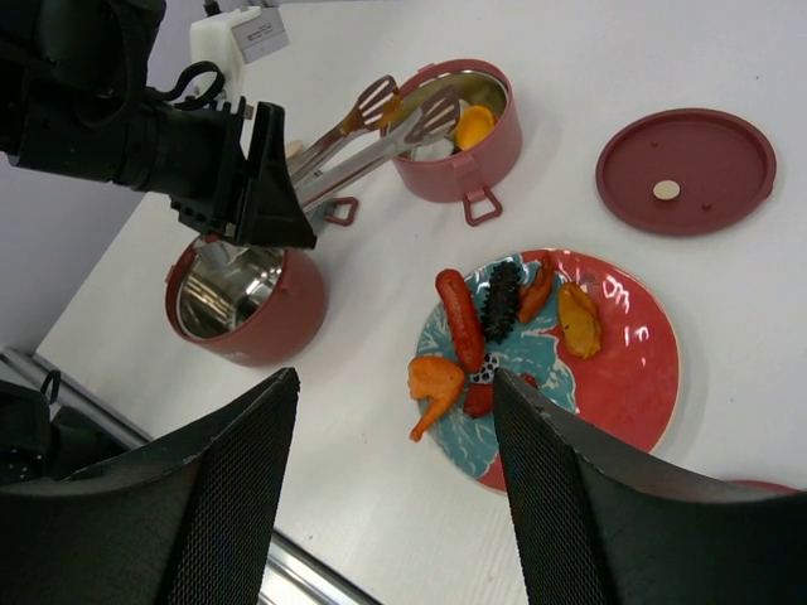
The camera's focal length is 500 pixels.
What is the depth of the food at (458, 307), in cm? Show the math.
True size ≈ 9.2 cm
Opposite edges: (448, 270), (477, 371)
Size in the image = √((477 − 448)² + (371 − 270)²) = 105 px
Distance from the camera = focal length × true size / size in the image = 500 × 9.2 / 105 = 43.8 cm
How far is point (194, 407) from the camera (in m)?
0.548
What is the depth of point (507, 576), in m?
0.365
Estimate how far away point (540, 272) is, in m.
0.440
